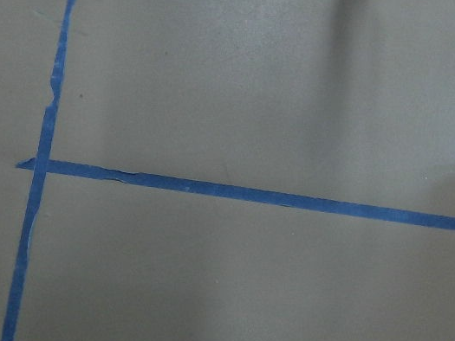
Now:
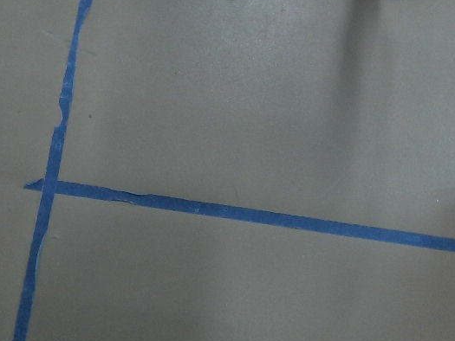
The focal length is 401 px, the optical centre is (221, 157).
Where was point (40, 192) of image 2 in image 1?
[31, 171]
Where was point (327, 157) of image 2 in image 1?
[316, 136]
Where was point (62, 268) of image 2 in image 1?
[54, 246]
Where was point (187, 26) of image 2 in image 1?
[177, 6]
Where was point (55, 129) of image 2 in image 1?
[47, 109]
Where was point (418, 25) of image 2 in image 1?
[406, 5]
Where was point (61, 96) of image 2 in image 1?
[53, 76]
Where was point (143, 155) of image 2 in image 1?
[134, 134]
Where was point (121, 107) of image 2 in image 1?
[112, 87]
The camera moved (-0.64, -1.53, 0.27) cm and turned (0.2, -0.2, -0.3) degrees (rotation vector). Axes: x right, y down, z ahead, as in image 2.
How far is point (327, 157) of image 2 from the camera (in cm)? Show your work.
In image 1: (316, 136)
Lens distortion: small
Corrected for the turn = (316, 136) rotated by (-0.2, 0.2, 0.3) degrees = (318, 138)
Shift in y = 138 - 157 = -19 px
Pixels from centre = 138 - 157 = -19 px
Depth = (focal length * move down - pixels from centre * move ahead) / shift = (401 * (-1.53) - (-19) * 0.27) / (-19) = (-613.53 - (-5.13)) / (-19) = -608.4 / (-19) = 32.0 cm
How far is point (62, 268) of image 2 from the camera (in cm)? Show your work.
In image 1: (54, 246)
Lens distortion: small
Corrected for the turn = (54, 246) rotated by (-0.2, 0.2, 0.3) degrees = (55, 246)
Shift in y = 246 - 268 = -22 px
Pixels from centre = 246 - 157 = 89 px
Depth = (focal length * move down - pixels from centre * move ahead) / shift = (401 * (-1.53) - 89 * 0.27) / (-22) = (-613.53 - 24.03) / (-22) = -637.56 / (-22) = 29.0 cm
